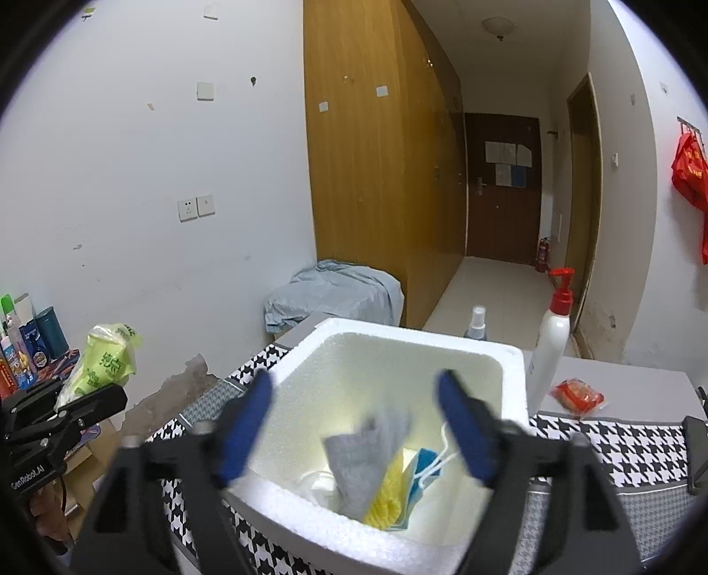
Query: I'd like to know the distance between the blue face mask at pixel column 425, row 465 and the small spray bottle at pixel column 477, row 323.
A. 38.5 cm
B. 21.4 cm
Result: B. 21.4 cm
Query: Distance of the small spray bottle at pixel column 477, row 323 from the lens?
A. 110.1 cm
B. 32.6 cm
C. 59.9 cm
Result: B. 32.6 cm
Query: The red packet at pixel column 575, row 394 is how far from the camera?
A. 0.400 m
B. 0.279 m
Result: B. 0.279 m
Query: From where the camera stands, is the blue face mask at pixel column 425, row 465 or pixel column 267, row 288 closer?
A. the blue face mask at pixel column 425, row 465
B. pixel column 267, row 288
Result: A. the blue face mask at pixel column 425, row 465
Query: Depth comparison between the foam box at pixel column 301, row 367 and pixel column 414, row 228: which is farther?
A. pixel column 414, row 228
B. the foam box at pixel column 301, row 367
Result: A. pixel column 414, row 228
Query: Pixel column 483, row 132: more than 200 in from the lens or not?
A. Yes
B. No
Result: B. No
